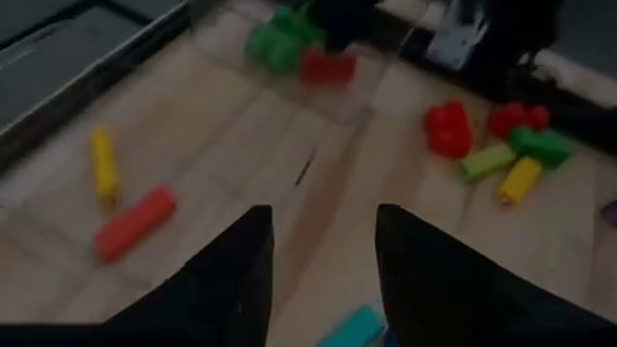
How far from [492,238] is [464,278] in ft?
1.478

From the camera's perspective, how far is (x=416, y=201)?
1.636ft

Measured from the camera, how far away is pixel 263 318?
9.2cm

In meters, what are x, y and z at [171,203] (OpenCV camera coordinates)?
(-0.118, 0.025, 0.408)

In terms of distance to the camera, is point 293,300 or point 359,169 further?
point 359,169

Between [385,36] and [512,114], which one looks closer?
[512,114]

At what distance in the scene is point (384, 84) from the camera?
0.607m

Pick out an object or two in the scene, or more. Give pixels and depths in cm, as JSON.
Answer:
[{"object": "red block", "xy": [326, 67], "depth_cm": 56.2}]

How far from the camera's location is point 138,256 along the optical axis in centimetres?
39.1

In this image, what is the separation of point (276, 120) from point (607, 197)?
393 millimetres

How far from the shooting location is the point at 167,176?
447mm

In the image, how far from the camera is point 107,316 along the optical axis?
357 mm

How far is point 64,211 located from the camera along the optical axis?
399 mm

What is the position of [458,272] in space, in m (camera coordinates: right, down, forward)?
(0.023, 0.015, 0.075)

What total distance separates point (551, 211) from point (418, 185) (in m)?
0.152

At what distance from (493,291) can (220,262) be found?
1.60 inches

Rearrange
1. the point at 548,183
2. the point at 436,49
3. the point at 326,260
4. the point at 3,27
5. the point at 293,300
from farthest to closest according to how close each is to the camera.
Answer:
the point at 3,27, the point at 436,49, the point at 548,183, the point at 326,260, the point at 293,300

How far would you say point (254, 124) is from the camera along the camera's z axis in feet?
1.685
